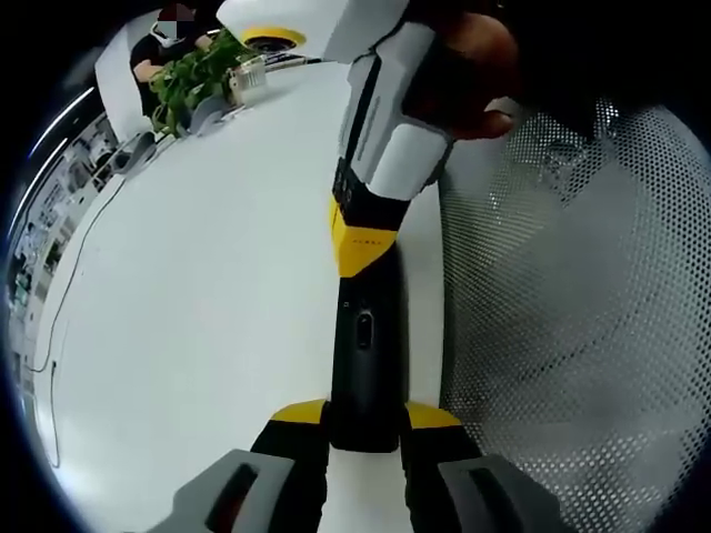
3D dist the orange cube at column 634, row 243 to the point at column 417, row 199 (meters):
Not in frame
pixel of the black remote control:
column 364, row 355
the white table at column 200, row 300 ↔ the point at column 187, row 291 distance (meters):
0.022
